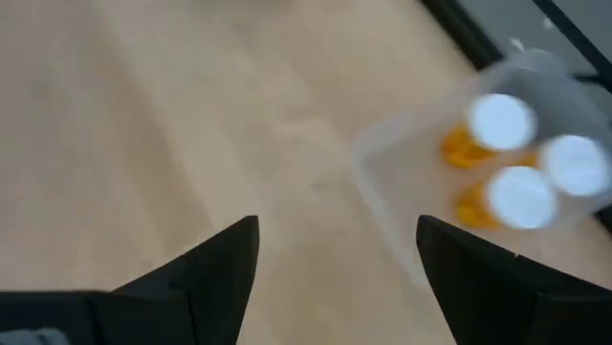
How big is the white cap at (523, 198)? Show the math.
True size ~ 4.6 cm
Edge pixels: (488, 198), (556, 198)
Size in pixels = 556 - 488 = 68 px
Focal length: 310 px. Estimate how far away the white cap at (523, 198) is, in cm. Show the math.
Distance = focal length * true size / size in pixels = 310 * 4.6 / 68 = 21.0 cm
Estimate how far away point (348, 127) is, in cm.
29.8
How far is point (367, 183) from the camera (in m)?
0.28
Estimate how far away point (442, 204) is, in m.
0.28
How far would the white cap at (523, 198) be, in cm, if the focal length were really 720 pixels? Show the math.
Distance = focal length * true size / size in pixels = 720 * 4.6 / 68 = 48.7 cm
